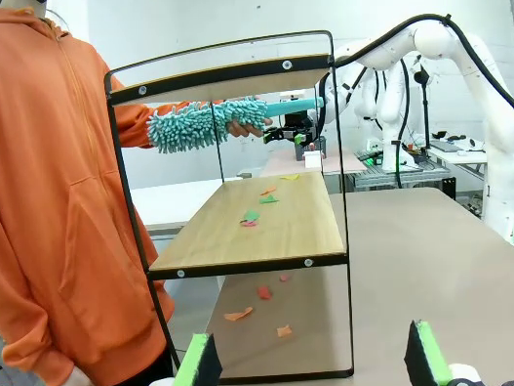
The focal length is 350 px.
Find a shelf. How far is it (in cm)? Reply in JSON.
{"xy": [255, 235], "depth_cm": 39.6}
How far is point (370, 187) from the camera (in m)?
2.087
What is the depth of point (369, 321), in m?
0.485
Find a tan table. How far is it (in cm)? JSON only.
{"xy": [460, 275], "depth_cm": 56.5}
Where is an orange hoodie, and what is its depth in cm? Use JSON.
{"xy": [50, 187], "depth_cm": 37.9}
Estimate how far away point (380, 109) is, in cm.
197.8
